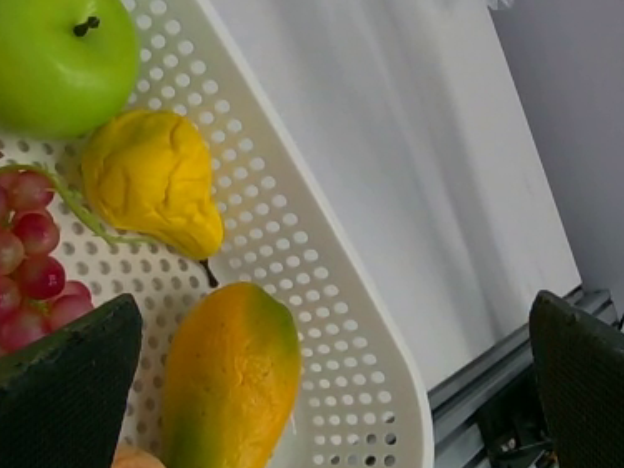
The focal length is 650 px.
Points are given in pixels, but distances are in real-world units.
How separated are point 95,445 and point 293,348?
211mm

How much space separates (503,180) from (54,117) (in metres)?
0.543

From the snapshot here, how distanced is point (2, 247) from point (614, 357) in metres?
0.227

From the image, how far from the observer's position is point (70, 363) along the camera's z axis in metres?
0.111

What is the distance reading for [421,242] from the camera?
1.852ft

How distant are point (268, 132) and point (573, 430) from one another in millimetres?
244

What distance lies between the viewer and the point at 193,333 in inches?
12.39

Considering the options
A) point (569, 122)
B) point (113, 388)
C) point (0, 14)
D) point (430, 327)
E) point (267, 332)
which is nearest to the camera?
point (113, 388)

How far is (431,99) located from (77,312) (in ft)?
1.532

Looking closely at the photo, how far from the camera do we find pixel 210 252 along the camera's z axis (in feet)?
1.175

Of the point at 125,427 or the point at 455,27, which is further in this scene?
the point at 455,27

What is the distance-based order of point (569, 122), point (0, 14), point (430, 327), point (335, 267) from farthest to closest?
point (569, 122) → point (430, 327) → point (335, 267) → point (0, 14)

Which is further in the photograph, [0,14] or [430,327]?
[430,327]

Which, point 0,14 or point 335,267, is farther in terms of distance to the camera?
point 335,267

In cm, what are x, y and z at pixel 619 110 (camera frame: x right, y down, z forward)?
(38.9, -15.6, 80.0)

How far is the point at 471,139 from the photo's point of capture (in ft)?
2.245

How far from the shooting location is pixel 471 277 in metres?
0.609

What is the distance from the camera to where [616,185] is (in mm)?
817

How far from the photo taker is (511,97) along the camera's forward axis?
31.29 inches

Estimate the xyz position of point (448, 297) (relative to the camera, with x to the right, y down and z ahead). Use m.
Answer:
(0.121, 0.056, 0.571)

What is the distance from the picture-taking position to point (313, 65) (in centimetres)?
51.7

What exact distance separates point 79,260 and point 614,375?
10.99 inches

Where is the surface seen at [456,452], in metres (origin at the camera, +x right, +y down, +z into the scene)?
(0.117, 0.175, 0.519)
